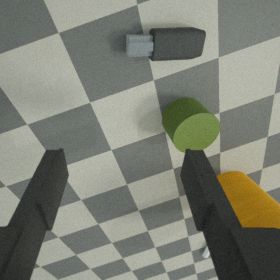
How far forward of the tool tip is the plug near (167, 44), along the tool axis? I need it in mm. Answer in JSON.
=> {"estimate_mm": 46}
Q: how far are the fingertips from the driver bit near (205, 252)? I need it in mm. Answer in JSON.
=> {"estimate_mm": 292}
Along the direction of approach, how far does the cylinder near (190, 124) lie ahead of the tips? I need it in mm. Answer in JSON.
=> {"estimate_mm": 37}
